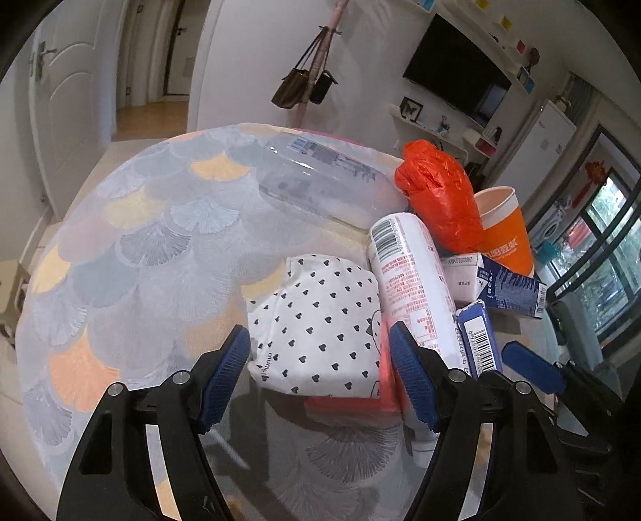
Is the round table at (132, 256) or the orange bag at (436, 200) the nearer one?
the round table
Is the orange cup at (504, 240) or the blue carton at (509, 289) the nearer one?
the blue carton
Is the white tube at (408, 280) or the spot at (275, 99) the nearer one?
the white tube at (408, 280)
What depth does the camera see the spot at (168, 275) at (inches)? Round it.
5 inches
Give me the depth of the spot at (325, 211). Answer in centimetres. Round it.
21 centimetres
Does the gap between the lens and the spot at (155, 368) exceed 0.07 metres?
yes
